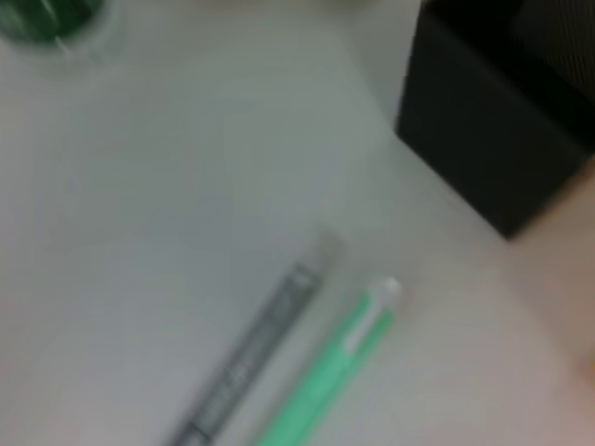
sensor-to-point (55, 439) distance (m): 0.305
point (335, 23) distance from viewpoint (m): 0.356
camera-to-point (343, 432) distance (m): 0.302
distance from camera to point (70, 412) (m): 0.308
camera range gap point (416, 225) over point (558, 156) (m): 0.086
